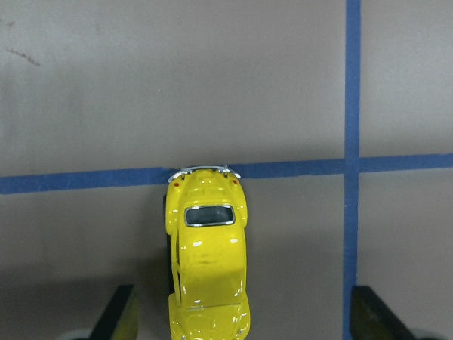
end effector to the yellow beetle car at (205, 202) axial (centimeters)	1.8
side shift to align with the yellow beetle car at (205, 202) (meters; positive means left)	+0.016
